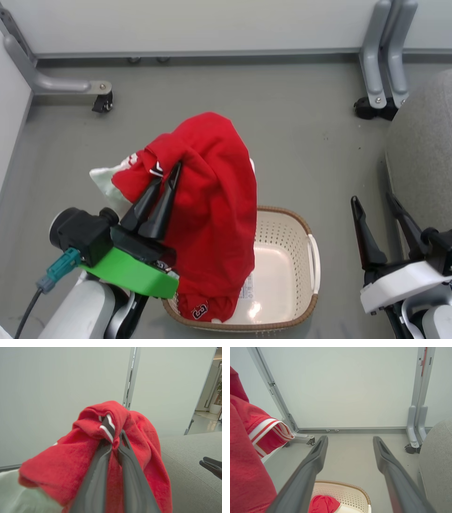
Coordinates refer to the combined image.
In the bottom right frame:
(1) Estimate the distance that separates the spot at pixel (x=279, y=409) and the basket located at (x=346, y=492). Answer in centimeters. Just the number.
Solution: 74.9
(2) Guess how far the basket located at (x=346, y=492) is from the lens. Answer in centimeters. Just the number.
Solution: 46.6
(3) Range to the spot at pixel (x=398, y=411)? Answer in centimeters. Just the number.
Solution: 73.9
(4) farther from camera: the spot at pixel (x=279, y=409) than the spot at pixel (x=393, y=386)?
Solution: Yep.
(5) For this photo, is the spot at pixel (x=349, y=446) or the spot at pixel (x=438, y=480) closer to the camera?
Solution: spot at pixel (x=438, y=480)
